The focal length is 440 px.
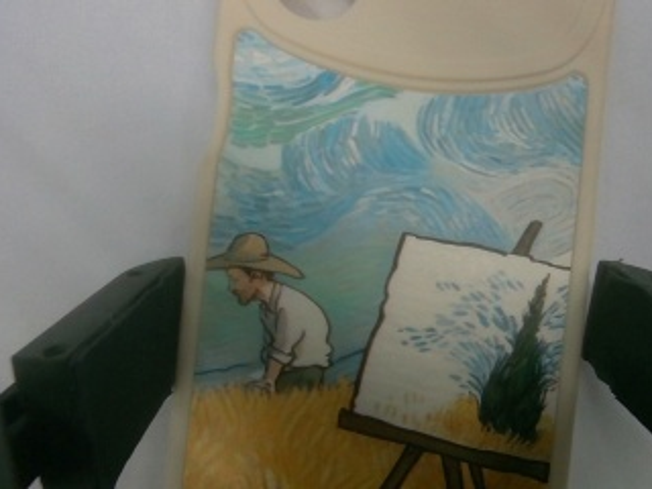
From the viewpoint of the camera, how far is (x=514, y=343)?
7.6 cm

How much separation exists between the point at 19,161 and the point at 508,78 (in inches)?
4.31

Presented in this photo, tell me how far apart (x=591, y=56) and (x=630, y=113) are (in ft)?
0.102

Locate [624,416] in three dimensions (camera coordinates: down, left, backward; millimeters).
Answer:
(37, -64, -91)

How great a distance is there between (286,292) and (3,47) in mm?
93

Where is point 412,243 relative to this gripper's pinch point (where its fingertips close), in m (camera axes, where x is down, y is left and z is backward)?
(-0.007, -0.001, 0.035)

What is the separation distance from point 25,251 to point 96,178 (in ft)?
0.079

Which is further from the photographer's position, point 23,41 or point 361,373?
point 23,41

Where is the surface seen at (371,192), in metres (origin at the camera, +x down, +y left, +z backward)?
(-0.009, -0.008, -0.077)

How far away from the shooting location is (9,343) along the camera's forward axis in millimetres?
106

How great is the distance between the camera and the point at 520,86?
0.260 feet

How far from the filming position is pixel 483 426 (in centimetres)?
7.5

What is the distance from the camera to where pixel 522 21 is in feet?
0.270

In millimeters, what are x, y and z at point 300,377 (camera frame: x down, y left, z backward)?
(23, 4, -78)

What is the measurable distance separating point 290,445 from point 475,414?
0.033m

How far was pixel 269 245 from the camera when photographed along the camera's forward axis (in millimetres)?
78

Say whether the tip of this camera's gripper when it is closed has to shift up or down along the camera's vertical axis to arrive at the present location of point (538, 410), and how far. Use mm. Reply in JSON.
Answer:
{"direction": "down", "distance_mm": 23}

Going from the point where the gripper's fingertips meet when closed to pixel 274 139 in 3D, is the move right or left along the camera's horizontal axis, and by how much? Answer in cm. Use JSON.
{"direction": "left", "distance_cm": 2.3}

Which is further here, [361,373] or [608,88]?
[608,88]

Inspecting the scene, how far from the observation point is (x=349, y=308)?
7.7cm

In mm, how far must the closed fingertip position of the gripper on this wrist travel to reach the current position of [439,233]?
37

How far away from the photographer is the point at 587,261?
8.3cm

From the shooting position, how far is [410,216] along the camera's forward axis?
77 mm

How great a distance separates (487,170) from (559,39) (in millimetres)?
30
